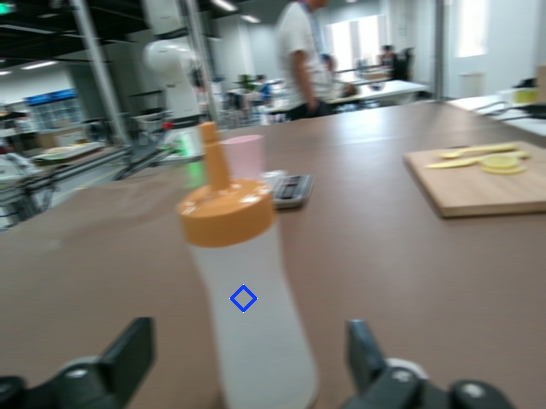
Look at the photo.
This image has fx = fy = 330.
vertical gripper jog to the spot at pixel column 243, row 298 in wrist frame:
6 mm up
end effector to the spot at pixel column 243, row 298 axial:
21 mm
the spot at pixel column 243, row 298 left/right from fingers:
7 mm to the left
